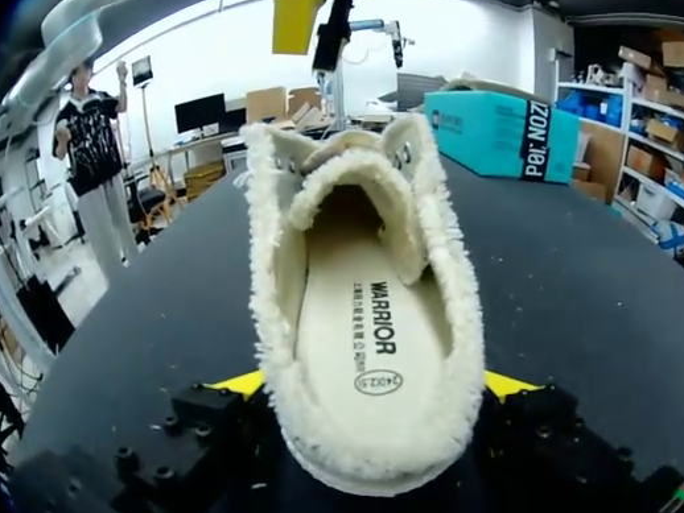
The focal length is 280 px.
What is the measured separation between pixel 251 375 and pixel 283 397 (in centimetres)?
2.8

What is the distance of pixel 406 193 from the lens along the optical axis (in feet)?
0.340

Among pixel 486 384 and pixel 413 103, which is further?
pixel 413 103

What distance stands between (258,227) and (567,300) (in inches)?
7.77

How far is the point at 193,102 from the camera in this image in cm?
240.6

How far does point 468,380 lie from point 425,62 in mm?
3660

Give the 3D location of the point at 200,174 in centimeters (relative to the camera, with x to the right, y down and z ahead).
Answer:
(-150.4, -85.9, 255.5)

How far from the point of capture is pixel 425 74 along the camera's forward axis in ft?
8.949

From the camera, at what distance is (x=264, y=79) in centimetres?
268.2

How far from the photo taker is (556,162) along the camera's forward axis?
377mm

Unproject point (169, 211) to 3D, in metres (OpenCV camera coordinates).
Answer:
(-1.921, -0.507, 2.622)

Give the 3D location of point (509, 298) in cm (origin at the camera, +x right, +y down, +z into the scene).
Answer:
(10.8, 2.7, 15.6)

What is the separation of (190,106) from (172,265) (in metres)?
3.158

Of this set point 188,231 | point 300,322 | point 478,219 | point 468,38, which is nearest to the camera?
point 300,322

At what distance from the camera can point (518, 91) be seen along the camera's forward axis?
1.425 metres

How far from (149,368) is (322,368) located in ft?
0.382

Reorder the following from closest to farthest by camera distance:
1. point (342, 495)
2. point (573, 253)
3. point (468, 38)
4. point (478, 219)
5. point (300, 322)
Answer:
point (342, 495), point (300, 322), point (573, 253), point (478, 219), point (468, 38)

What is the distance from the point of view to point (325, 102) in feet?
5.129

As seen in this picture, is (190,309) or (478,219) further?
(478,219)

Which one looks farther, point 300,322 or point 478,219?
point 478,219

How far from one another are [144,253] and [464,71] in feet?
12.290

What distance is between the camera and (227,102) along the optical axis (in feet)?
8.772

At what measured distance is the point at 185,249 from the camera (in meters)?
0.250
